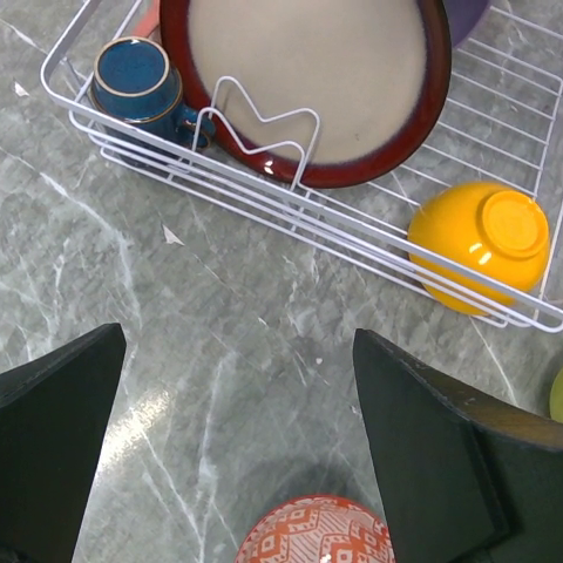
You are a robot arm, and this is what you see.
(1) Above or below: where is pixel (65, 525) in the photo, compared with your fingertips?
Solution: Below.
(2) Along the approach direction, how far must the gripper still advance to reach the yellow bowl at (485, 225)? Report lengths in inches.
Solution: 6.4 inches.
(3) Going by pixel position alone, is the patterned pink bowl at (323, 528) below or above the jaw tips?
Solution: Below.
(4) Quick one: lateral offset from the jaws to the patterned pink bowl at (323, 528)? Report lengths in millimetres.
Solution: 49 millimetres right.
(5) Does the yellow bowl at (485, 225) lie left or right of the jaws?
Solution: Right.
